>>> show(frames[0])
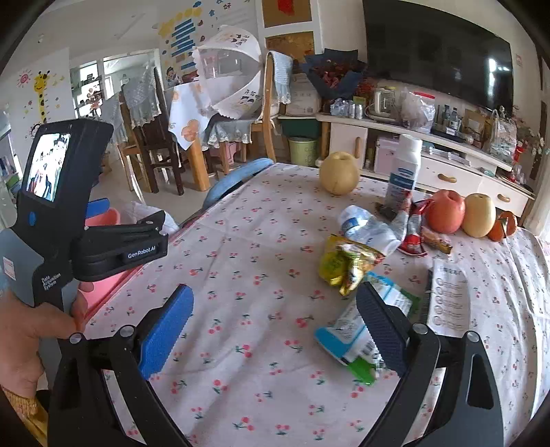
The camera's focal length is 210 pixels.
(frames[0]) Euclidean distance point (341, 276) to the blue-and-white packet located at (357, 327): 6 cm
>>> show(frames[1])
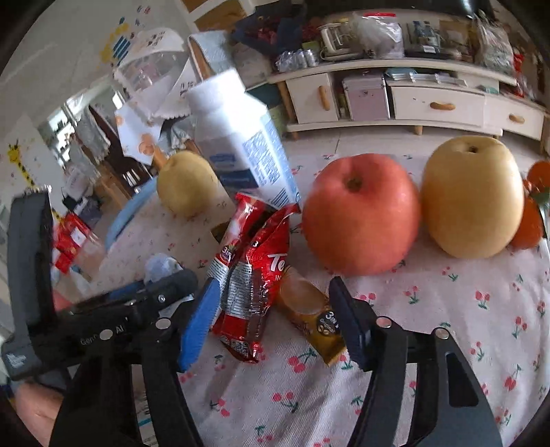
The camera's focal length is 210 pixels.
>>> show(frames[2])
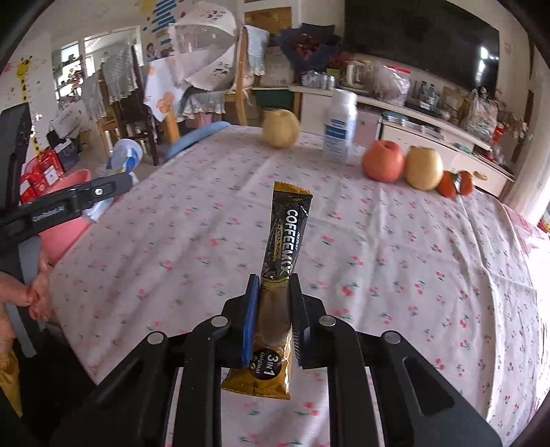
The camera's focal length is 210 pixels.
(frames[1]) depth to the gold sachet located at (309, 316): 12 cm
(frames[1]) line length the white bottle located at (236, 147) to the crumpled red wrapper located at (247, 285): 9 cm
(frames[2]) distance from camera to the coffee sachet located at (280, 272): 12 cm
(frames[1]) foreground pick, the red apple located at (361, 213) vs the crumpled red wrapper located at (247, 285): the red apple
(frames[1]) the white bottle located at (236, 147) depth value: 13 cm
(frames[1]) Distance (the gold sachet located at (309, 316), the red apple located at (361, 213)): 7 cm
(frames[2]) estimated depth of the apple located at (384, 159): 29 cm
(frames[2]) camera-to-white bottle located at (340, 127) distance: 32 cm
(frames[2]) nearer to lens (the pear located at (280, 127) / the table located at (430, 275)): the table
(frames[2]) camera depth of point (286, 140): 39 cm
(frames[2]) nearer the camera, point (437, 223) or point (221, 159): point (437, 223)
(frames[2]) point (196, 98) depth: 122 cm
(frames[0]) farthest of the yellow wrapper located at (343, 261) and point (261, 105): point (261, 105)
